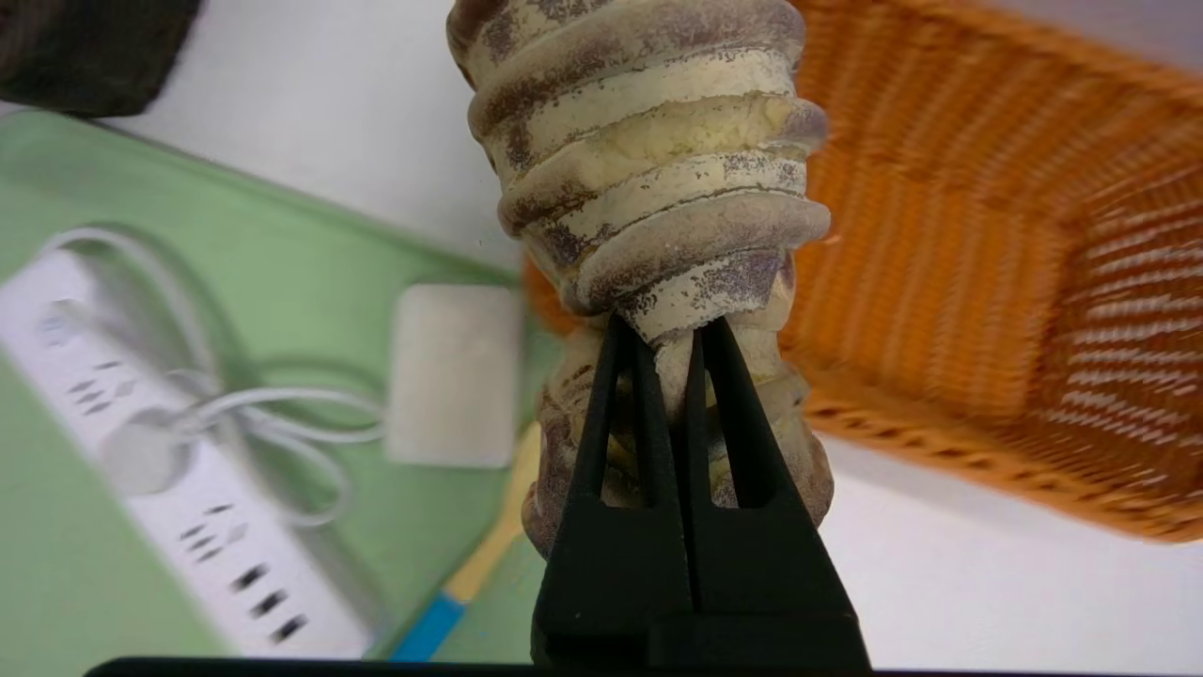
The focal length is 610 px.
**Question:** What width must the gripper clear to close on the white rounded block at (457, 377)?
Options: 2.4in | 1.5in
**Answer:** 2.4in

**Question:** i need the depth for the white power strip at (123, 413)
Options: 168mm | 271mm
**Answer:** 271mm

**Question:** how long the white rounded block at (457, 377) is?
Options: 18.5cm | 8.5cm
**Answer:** 8.5cm

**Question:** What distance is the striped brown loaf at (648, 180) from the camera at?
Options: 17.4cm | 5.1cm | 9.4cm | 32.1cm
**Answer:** 9.4cm

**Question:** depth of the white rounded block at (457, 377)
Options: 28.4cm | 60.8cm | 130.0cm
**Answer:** 28.4cm

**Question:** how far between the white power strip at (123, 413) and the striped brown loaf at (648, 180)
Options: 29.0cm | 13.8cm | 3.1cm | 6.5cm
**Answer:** 29.0cm

